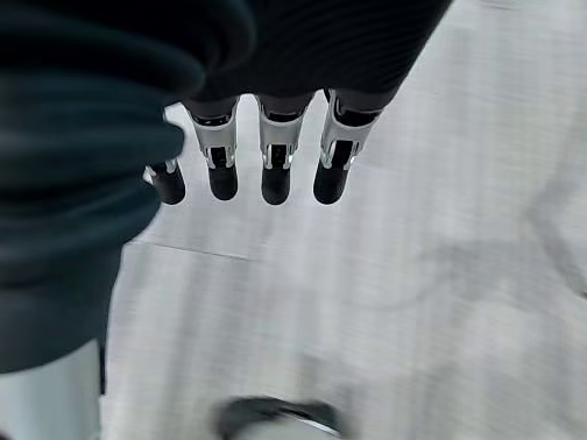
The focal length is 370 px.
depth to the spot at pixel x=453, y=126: 24 inches
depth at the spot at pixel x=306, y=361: 21 inches
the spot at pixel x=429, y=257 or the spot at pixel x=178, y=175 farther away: the spot at pixel x=429, y=257
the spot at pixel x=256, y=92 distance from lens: 4 inches
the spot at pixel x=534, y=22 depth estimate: 25 inches
